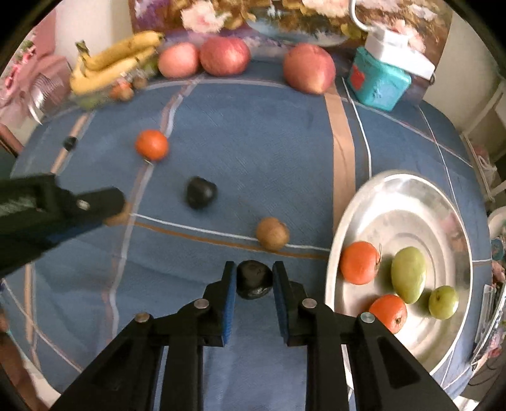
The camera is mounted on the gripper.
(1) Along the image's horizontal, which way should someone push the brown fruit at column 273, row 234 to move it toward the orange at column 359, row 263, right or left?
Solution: right
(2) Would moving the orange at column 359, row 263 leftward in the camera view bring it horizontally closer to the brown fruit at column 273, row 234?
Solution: yes
